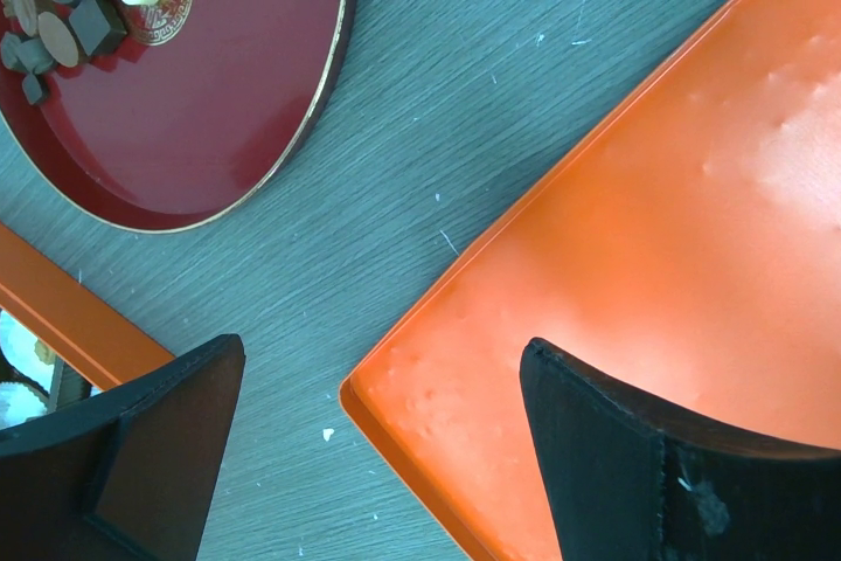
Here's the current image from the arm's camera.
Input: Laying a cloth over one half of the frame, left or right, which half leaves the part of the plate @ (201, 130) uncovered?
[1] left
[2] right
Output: [2] right
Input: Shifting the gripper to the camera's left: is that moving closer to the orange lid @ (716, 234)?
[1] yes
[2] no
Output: [2] no
